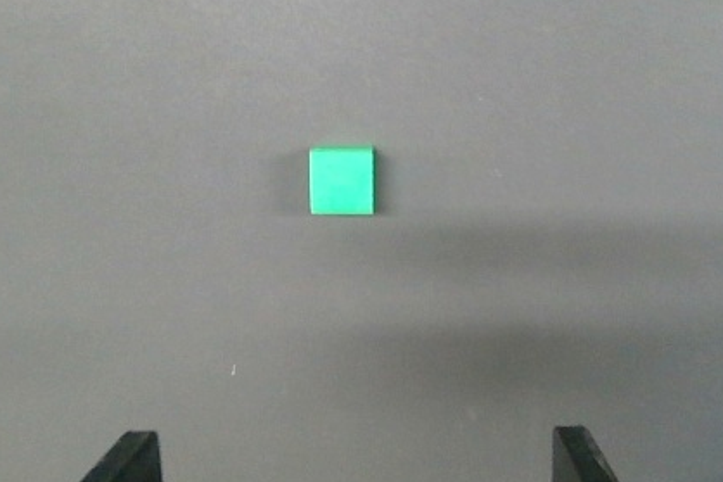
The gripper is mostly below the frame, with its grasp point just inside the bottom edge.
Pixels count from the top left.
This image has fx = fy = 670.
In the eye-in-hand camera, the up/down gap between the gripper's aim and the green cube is 0.064 meters up.
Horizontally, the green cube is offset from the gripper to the left.
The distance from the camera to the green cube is 0.379 meters.
